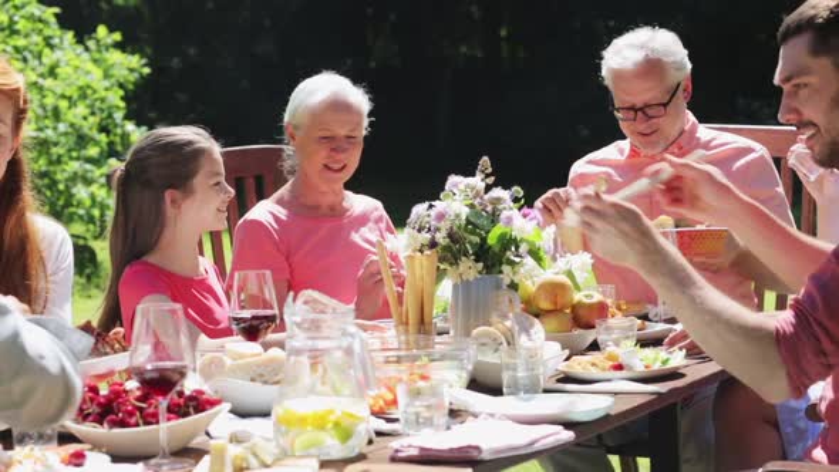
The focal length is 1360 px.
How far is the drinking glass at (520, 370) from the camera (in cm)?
316.8
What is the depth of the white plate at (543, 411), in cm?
294.1
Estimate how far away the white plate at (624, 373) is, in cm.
335.0
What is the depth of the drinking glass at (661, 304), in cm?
413.7
